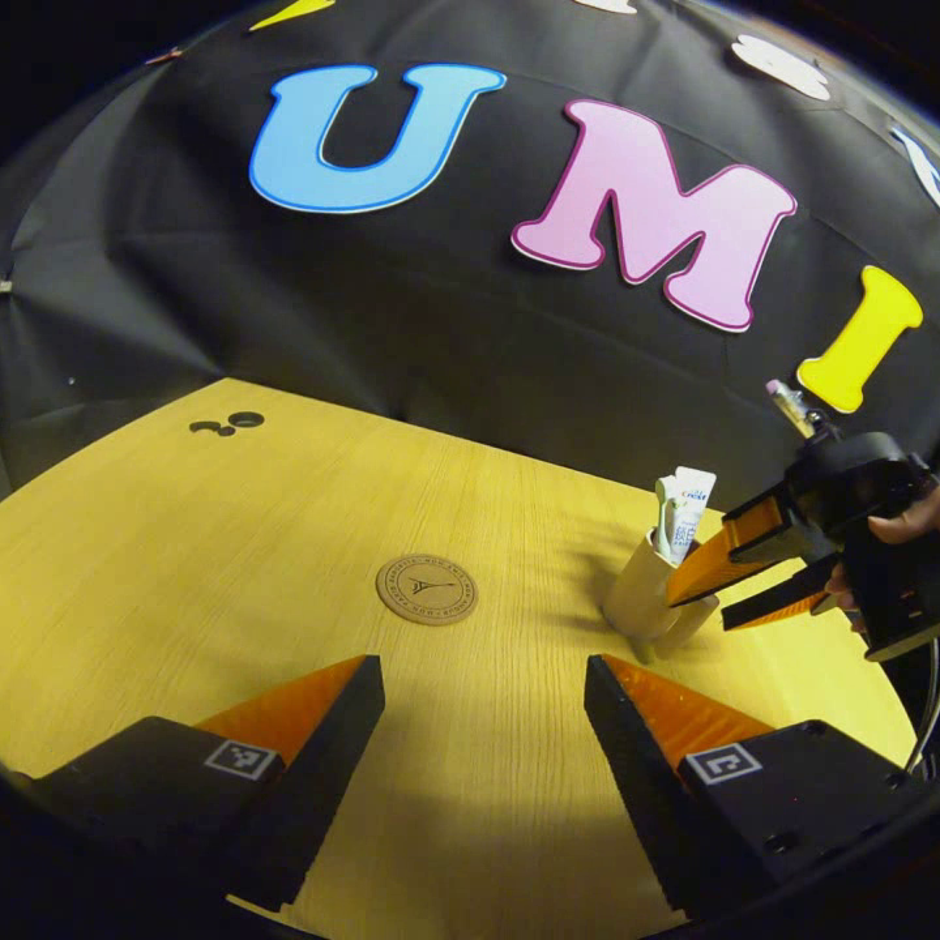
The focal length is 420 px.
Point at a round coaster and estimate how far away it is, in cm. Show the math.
Location: (427, 589)
Endpoints: (377, 590), (477, 590)
Span in pixels = 477 - 377 = 100 px
Actual span ≈ 8.8 cm
Depth = focal length * actual span / span in pixels = 420 * 8.8 / 100 = 37.0 cm
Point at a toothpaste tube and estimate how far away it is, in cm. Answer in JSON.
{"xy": [686, 508], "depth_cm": 35.9}
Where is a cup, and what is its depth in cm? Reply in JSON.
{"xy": [633, 595], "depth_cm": 35.1}
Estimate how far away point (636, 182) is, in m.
0.375
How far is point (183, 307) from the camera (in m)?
0.467
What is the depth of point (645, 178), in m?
0.369
